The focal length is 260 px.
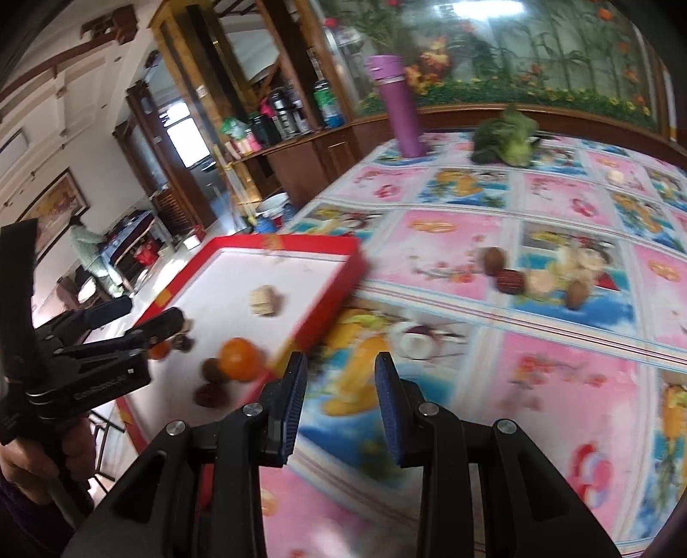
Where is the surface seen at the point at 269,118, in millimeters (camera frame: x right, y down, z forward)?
(-461, -1116, 1409)

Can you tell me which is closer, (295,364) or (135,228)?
(295,364)

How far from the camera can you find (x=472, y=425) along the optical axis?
2.75 inches

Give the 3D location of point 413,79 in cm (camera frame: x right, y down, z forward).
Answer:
(35.0, -101.8, 93.9)

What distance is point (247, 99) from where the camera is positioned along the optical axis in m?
1.633

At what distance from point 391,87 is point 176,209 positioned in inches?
151.88

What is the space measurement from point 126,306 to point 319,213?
0.927ft

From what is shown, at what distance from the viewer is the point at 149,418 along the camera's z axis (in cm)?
18.5

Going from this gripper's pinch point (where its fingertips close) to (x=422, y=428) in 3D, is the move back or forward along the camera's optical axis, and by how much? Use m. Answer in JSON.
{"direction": "back", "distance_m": 0.058}

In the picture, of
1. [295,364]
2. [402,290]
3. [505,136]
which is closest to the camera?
[295,364]

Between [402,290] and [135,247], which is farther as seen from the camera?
[135,247]

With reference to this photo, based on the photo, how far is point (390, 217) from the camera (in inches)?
12.56

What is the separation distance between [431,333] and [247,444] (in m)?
0.152

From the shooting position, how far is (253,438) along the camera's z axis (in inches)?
2.64

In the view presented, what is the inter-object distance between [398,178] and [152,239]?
13.472ft

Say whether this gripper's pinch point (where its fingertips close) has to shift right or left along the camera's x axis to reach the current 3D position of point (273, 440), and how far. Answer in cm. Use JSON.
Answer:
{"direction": "left", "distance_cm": 2.1}

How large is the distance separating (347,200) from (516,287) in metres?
0.282

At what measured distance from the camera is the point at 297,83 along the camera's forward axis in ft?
3.844

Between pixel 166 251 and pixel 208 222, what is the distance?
31.17 inches

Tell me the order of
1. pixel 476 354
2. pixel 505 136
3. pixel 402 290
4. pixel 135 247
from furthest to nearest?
pixel 135 247
pixel 505 136
pixel 402 290
pixel 476 354

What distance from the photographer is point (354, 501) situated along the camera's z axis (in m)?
0.111

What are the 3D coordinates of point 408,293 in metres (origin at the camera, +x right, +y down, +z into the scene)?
(0.057, 0.003, 0.218)

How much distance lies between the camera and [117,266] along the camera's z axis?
250.1 centimetres

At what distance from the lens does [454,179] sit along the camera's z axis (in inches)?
13.48

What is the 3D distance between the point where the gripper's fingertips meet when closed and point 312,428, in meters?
0.062

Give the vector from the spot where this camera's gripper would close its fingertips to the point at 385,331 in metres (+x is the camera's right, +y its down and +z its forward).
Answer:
(0.033, -0.005, 0.068)

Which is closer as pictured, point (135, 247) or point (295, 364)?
point (295, 364)
